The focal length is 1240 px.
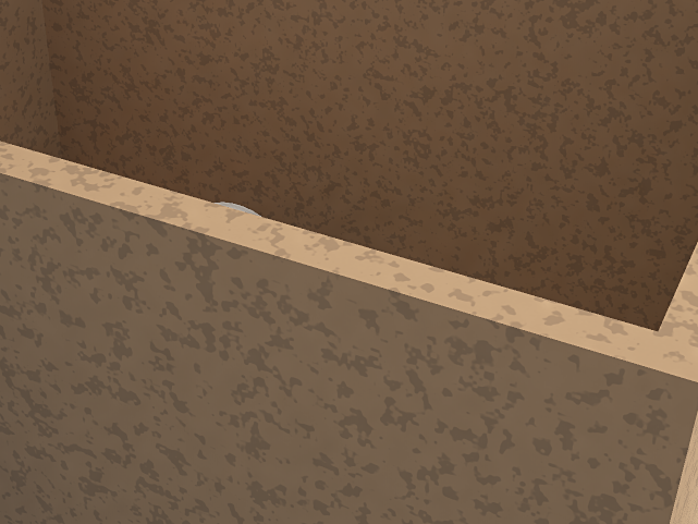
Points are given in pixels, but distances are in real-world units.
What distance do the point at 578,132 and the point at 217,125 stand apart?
0.193m

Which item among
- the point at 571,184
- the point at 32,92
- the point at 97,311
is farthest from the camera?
the point at 32,92

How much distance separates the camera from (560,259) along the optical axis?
1.937 ft

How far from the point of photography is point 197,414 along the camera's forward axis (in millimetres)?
310

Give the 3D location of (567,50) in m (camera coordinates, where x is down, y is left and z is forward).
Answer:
(-0.091, -0.094, 0.532)

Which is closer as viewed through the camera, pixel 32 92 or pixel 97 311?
pixel 97 311

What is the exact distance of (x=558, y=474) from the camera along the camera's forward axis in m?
0.267

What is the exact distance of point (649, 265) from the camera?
57.0 cm

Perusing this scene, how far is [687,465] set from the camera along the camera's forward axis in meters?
0.265

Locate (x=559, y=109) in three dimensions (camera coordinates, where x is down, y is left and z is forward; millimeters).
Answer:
(-68, -93, 549)

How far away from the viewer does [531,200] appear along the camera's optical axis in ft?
1.903

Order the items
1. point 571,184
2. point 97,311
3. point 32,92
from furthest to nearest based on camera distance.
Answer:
point 32,92
point 571,184
point 97,311

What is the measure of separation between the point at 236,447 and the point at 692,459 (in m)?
0.110

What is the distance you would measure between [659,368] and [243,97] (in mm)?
411

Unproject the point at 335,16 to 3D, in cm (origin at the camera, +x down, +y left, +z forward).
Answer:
(-11.3, 0.6, 57.4)

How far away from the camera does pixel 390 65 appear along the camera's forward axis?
1.888ft

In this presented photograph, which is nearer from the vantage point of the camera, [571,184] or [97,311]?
[97,311]

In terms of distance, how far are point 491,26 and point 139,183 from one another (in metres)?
0.286

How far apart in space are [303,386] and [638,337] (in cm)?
8.0

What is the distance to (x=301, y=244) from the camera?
0.898ft

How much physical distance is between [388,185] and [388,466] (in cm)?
33.4

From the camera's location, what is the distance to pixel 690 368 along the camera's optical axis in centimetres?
24.2
